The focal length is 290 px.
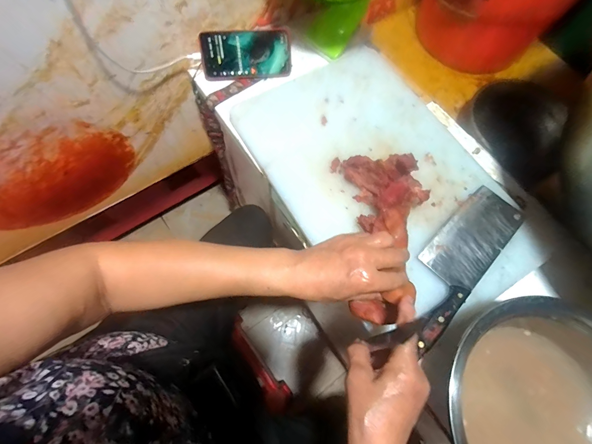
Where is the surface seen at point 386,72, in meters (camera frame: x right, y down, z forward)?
(0.171, -0.283, 0.553)

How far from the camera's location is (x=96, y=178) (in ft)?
2.191

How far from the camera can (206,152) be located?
0.796m

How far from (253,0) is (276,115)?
0.837 feet

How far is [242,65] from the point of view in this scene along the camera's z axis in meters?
0.559

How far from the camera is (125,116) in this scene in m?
0.587

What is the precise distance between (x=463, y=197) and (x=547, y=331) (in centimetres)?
21.4

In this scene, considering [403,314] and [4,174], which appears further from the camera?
[4,174]

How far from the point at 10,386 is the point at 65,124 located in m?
0.493

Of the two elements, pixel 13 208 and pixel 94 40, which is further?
pixel 13 208

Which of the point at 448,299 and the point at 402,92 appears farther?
the point at 402,92

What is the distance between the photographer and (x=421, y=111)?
0.553 m

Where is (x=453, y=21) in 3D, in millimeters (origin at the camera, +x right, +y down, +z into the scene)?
(338, -430, 627)

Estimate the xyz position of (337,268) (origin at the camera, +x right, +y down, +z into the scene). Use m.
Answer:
(0.046, 0.051, 0.318)

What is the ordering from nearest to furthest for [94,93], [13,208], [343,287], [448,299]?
1. [343,287]
2. [448,299]
3. [94,93]
4. [13,208]

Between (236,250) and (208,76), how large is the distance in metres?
0.395

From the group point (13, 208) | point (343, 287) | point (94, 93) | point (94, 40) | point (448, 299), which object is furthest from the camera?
point (13, 208)

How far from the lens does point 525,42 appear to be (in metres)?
0.656

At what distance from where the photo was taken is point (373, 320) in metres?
0.363

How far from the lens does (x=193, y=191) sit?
1.104m

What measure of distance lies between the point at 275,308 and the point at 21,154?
80.3 centimetres

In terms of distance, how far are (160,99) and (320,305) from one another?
804mm

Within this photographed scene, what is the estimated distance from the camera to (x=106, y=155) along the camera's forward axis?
63.5cm
